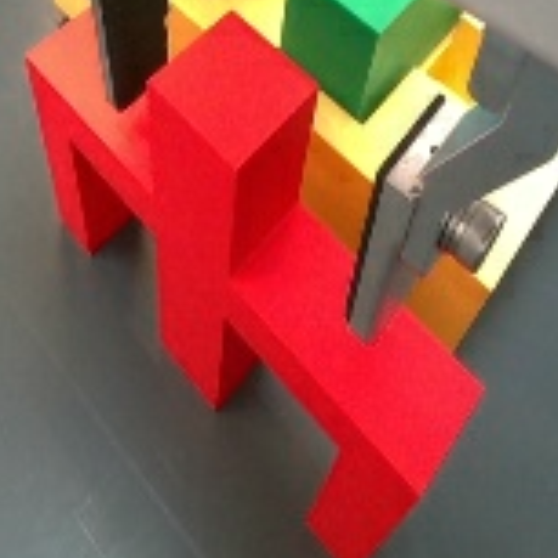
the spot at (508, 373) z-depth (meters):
0.232
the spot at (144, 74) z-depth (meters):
0.178
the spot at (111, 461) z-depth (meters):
0.194
